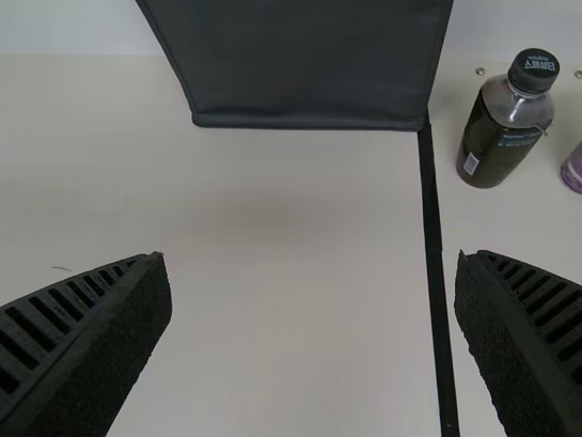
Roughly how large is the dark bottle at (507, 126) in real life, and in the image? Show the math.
True size ≈ 16.1 cm
Opposite edges: (483, 187), (538, 49)
Size in the image = √((538 - 483)² + (187 - 49)²) = 149 px
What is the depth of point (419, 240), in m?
0.478
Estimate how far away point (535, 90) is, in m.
0.376
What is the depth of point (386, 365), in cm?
42.0
